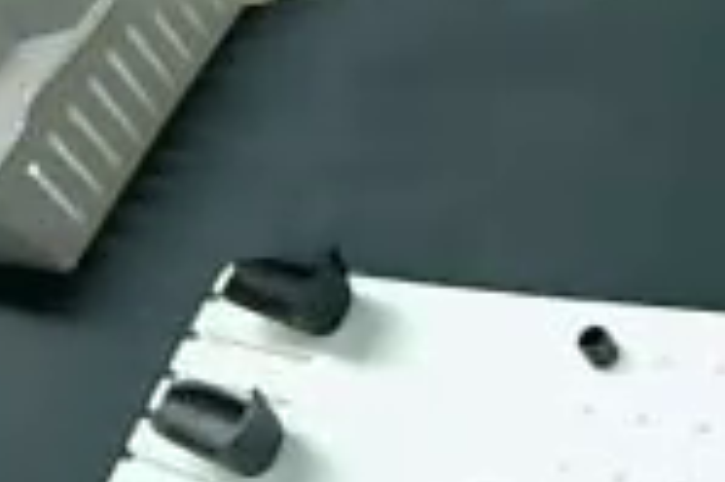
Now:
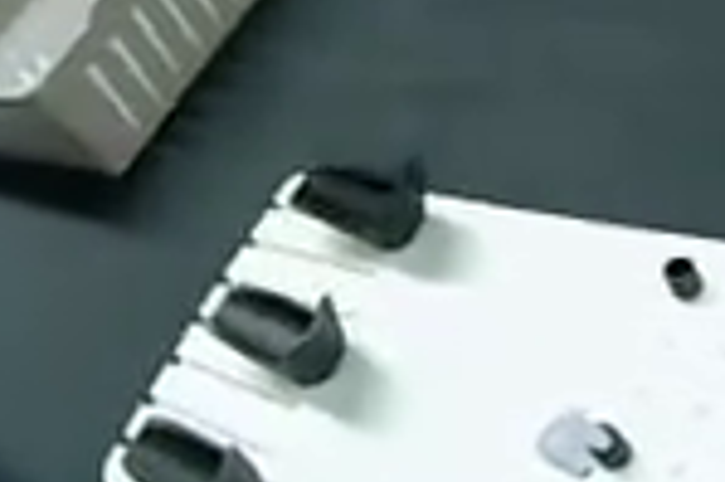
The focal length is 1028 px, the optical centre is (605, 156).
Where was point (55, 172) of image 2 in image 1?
[10, 272]
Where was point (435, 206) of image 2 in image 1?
[362, 289]
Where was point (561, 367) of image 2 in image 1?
[485, 444]
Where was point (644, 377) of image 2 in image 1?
[566, 449]
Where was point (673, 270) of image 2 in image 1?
[588, 339]
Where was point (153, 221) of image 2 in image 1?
[104, 314]
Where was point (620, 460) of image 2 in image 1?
out of view
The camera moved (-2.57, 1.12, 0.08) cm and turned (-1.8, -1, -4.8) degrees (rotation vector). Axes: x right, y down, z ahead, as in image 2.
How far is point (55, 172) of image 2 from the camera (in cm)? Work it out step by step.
Same point in image 1: (10, 272)
Lens distortion: too large to triangulate
Depth by eye: about 53.9 cm
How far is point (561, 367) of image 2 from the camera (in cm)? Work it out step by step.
Same point in image 1: (485, 444)
Lens distortion: too large to triangulate
Depth by eye: about 31.9 cm
